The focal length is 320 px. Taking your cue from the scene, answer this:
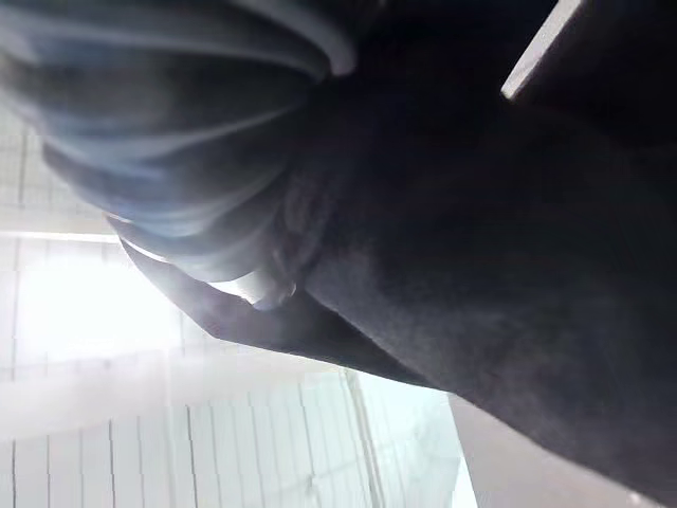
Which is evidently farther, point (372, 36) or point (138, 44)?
point (372, 36)

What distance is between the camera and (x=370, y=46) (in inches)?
2.59

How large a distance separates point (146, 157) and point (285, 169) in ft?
0.079

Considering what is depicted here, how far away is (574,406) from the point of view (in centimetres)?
6.2

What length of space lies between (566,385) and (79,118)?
0.093 metres

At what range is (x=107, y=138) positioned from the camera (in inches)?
1.75

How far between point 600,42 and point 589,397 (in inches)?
6.54

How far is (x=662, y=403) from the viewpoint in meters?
0.072

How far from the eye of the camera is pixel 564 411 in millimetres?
63

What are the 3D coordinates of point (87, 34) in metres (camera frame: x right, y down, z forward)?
(-0.028, -0.027, 0.036)

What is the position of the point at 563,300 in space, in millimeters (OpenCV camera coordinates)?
(45, 7, 62)

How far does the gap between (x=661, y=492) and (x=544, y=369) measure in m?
0.061

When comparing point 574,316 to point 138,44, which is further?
point 574,316

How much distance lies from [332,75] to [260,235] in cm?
3.4

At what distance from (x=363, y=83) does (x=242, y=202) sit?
36mm

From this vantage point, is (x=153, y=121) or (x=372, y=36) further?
(x=372, y=36)

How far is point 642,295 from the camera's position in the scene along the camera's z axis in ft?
0.202

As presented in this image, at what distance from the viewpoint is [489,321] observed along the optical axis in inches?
2.61

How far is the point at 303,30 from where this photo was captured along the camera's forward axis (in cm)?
4.6

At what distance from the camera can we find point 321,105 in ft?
0.213

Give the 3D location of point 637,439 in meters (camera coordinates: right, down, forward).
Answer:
(0.076, 0.044, 0.078)
